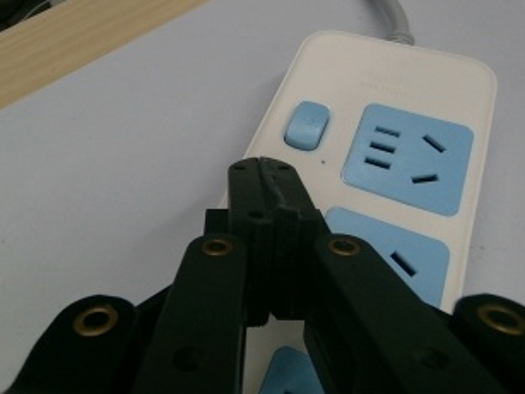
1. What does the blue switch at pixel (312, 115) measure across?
0.5 in or so.
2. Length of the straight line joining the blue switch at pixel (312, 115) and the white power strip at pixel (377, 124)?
Roughly 0.9 in in a straight line.
